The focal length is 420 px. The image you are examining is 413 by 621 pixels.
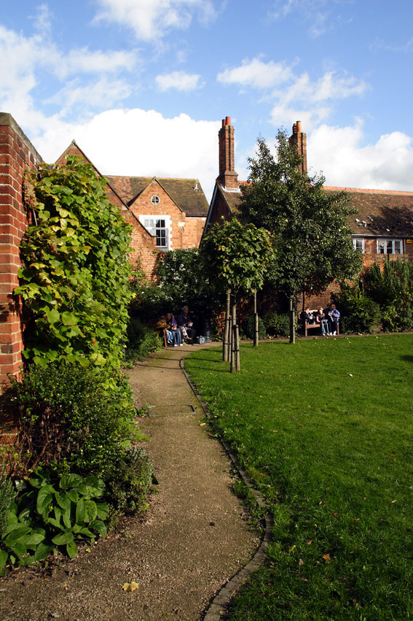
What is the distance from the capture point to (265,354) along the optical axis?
13469mm

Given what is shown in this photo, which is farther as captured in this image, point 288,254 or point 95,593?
point 288,254

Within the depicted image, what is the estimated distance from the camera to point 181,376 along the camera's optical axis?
10156mm

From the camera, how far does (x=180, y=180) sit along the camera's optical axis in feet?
123

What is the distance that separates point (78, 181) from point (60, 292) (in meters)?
1.33

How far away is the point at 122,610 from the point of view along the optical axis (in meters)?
2.79

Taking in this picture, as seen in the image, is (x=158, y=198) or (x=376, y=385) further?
(x=158, y=198)

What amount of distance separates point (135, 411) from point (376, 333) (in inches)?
627

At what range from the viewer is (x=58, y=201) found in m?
4.27

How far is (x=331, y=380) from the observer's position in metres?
9.71

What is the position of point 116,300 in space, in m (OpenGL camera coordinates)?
(-1.23, 0.14, -5.79)

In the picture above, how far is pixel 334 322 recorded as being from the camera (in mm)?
19406

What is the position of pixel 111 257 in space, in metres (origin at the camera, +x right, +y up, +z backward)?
(-1.27, 0.71, -5.67)

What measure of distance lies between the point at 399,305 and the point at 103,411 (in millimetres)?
20701

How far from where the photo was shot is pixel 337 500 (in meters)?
4.13

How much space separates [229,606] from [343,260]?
1776cm

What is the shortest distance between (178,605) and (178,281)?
15.2 metres

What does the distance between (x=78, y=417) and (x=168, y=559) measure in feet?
4.43

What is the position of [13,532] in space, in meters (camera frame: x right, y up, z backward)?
(-1.45, -1.66, -3.18)

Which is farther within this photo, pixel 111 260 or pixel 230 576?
pixel 111 260

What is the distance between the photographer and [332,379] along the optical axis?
9789 millimetres

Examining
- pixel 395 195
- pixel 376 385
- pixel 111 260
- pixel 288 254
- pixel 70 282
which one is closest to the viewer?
pixel 70 282

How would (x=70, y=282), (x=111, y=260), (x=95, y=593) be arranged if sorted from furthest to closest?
(x=111, y=260)
(x=70, y=282)
(x=95, y=593)
